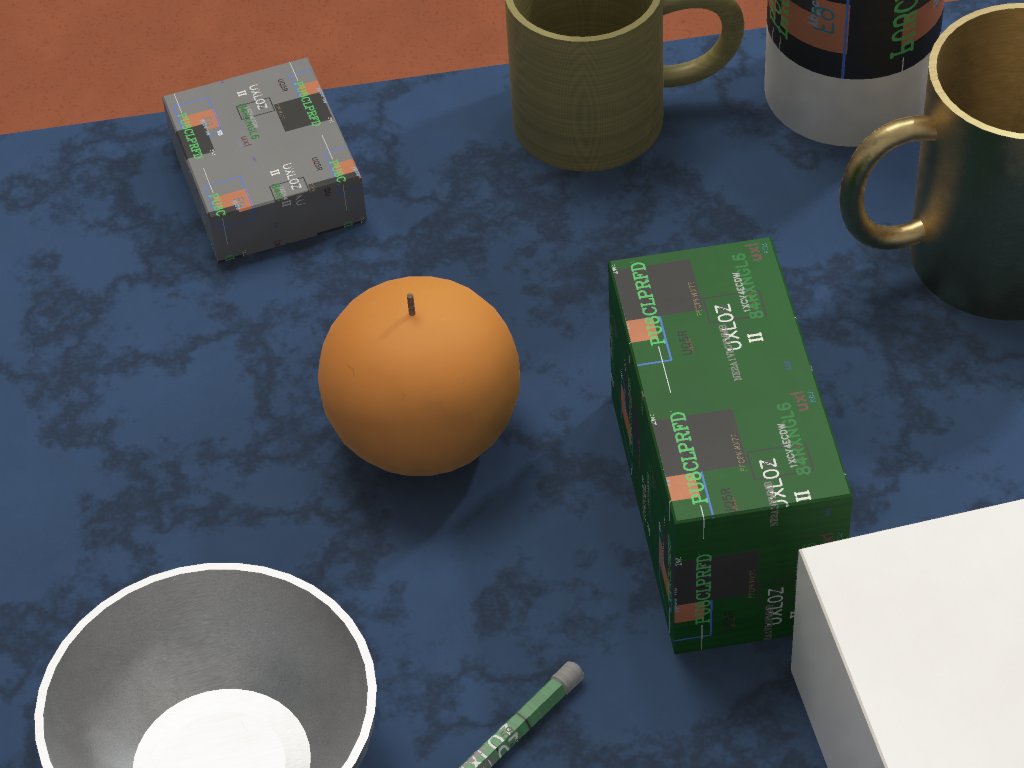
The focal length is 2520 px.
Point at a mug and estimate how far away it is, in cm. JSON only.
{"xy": [600, 76], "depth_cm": 106.7}
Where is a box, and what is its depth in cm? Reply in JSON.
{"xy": [722, 438], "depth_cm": 90.3}
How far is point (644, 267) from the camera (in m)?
0.959
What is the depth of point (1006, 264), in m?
1.017
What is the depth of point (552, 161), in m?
1.111
